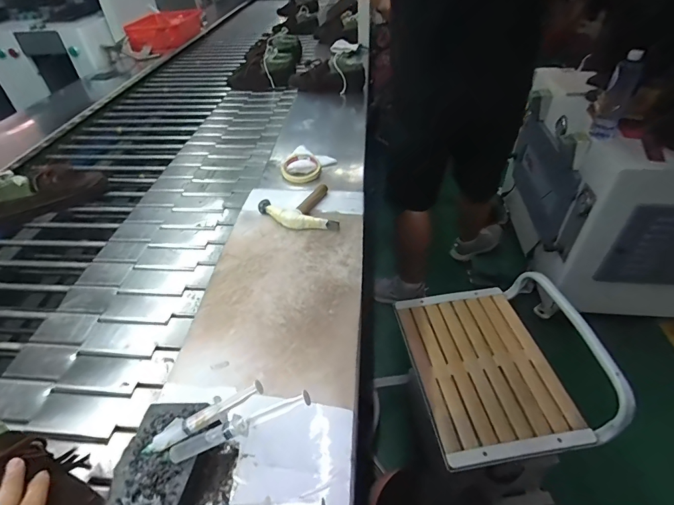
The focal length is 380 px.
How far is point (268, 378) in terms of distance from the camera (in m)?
0.498

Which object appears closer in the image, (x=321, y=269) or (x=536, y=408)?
(x=321, y=269)

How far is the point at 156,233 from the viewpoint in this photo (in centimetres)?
82.6

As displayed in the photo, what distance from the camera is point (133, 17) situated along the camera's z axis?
6.512 ft

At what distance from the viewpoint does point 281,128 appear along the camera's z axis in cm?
113.9

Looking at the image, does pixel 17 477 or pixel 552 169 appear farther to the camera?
pixel 552 169

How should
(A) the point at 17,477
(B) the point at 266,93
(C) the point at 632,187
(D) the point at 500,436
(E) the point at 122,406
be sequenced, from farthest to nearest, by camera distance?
(B) the point at 266,93
(C) the point at 632,187
(D) the point at 500,436
(E) the point at 122,406
(A) the point at 17,477

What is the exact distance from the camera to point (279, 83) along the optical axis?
1.503 meters

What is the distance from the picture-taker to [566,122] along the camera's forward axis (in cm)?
137.5

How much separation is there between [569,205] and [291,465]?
1.210m

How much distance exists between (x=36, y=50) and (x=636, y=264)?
2514mm

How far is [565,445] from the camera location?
26.42 inches

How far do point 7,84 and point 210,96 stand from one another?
1087 millimetres

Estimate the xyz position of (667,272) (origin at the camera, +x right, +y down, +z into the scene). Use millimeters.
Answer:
(1061, 63, 1210)

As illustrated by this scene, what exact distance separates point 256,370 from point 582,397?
1417 millimetres

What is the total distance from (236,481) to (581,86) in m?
1.679

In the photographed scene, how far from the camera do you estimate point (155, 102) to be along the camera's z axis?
1.465 metres

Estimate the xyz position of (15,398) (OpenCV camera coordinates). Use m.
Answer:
(-0.472, 0.214, 0.553)

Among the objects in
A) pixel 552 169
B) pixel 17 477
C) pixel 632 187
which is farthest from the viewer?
pixel 552 169

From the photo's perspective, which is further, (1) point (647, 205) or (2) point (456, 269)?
(2) point (456, 269)

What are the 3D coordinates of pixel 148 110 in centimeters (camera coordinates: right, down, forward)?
(-70.3, -53.1, 140.7)

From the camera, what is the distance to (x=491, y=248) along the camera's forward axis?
1738mm

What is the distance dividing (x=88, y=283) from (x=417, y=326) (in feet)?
2.267
